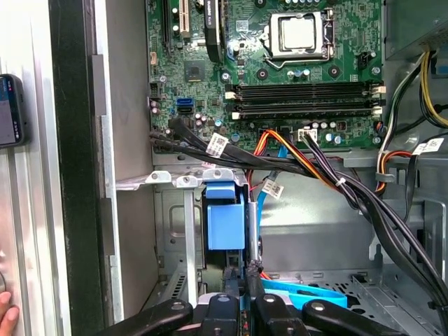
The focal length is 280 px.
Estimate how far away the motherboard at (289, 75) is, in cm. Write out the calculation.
True span ~ 24.3 cm
Edge pixels: (150, 75), (381, 75)
Span in the image = 381 - 150 = 231 px
Depth = focal length * true span / span in the image = 280 * 24.3 / 231 = 29.5 cm
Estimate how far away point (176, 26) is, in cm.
28.4
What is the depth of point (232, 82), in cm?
29.0
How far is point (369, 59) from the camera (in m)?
0.283
